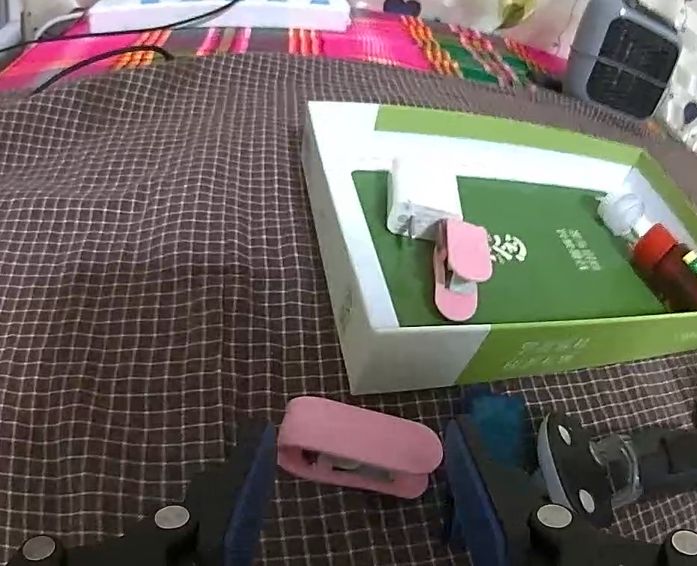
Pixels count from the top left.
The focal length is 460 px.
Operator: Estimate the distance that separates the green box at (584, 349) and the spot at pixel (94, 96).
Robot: ~28.7 cm.
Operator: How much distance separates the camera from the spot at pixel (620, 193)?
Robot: ~24.3 cm.
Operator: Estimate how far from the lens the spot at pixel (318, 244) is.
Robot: ~19.8 cm.
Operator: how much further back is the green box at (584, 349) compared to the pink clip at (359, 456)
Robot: ~3.9 cm.
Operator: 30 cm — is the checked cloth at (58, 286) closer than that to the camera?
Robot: Yes.
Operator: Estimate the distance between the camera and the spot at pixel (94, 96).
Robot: ~23.1 cm.
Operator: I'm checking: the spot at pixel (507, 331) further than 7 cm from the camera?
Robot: Yes.
